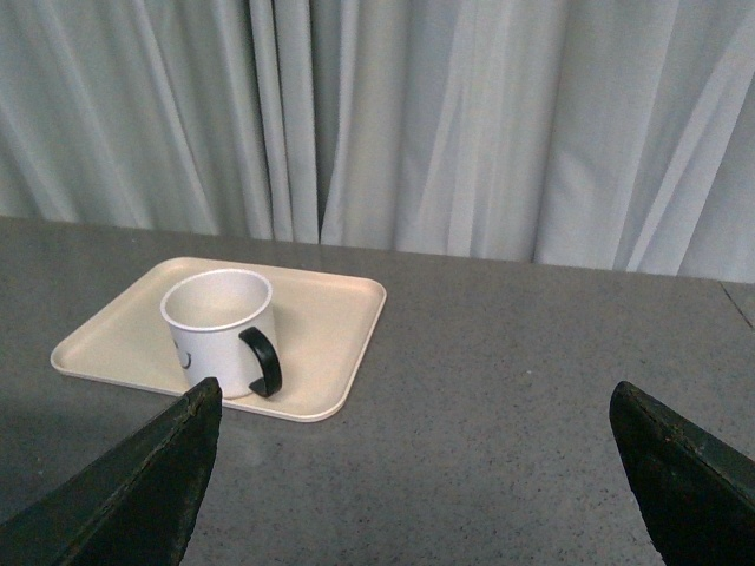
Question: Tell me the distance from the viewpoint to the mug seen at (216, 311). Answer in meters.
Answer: 0.463 m

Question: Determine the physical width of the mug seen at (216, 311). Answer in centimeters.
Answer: 8.4 cm

